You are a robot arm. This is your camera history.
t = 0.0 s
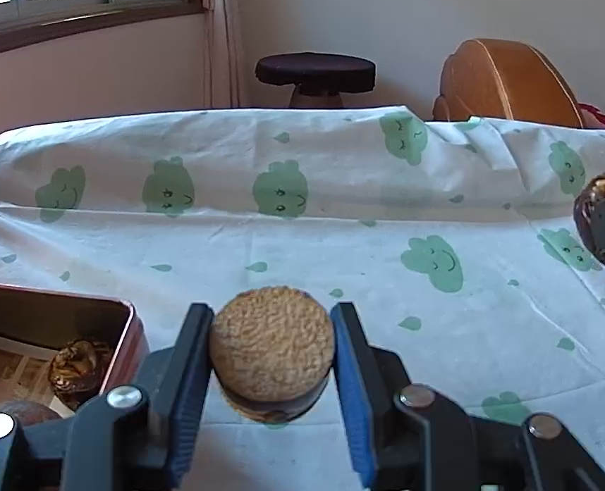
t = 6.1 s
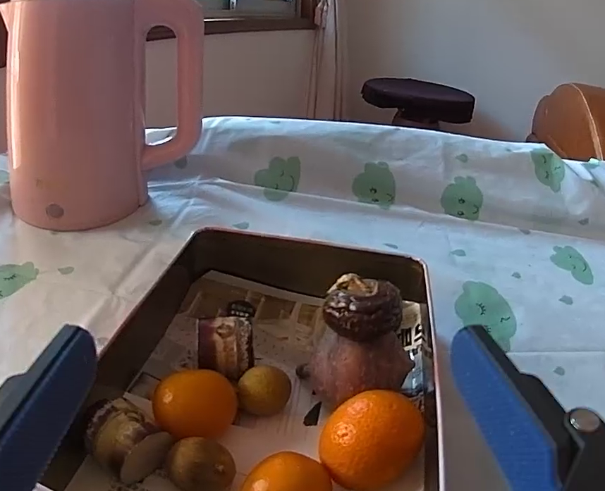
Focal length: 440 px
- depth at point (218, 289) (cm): 28.7
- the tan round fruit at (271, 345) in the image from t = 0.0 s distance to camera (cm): 10.8
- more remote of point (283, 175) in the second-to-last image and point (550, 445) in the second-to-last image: point (283, 175) in the second-to-last image
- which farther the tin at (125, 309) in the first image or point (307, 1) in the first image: point (307, 1) in the first image
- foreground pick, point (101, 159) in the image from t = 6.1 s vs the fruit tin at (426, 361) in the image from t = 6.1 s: fruit tin at (426, 361) in the image from t = 6.1 s
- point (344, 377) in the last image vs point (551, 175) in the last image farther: point (551, 175) in the last image
